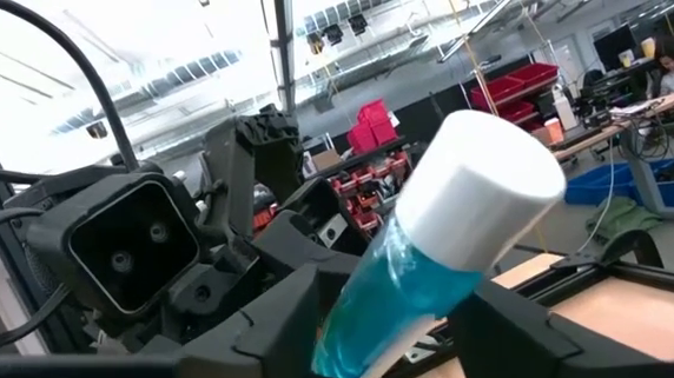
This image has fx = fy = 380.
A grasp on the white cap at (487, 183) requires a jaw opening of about 0.02m.
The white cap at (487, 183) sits 0.06m from the camera.
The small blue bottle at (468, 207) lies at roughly 0.06m from the camera.
